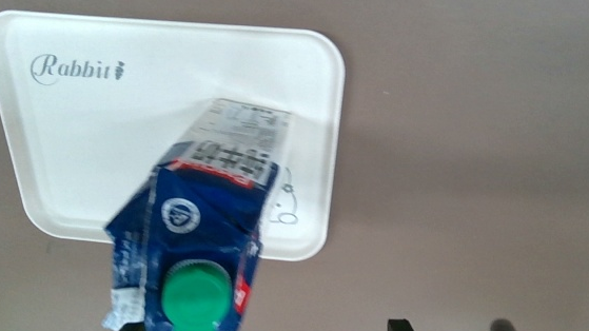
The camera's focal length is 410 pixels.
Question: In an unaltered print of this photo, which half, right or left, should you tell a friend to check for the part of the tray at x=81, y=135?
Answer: left

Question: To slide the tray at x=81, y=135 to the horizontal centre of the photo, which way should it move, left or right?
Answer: right

